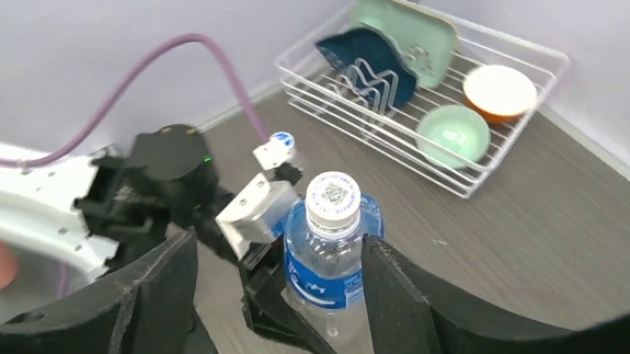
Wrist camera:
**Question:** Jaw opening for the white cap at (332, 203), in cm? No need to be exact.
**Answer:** Approx. 3 cm.

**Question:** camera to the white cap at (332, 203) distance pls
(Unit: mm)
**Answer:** Approx. 226 mm.

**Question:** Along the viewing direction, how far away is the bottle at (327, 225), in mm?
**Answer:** Approx. 228 mm.

